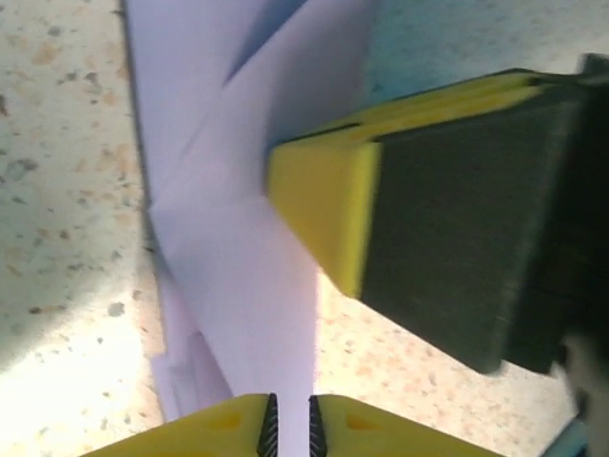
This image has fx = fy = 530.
What distance separates the spot at pixel column 235, row 155 from the spot at pixel column 554, row 12? Report lengths in meters. Just the number.
Answer: 0.174
The spot at pixel column 235, row 155 — depth? Report lengths in meters. Just the number.
Answer: 0.128
Taking the spot at pixel column 434, row 86 as the closer one, how much farther is the spot at pixel column 554, row 12? Report lengths in meters. Just the number.
Answer: 0.048
The spot at pixel column 256, row 237: more than 0.3 m from the lens or not?
Answer: no
Which is nearer in depth, the spot at pixel column 320, row 86 or the spot at pixel column 24, row 2?
Answer: spot at pixel column 24, row 2
Depth reading at the spot at pixel column 200, row 213? Report lengths in meters. Just the number.
Answer: 0.126
Estimate the distance that separates the spot at pixel column 24, row 2 and the spot at pixel column 320, row 86. Report lengths in meters. Just the number.
Answer: 0.074
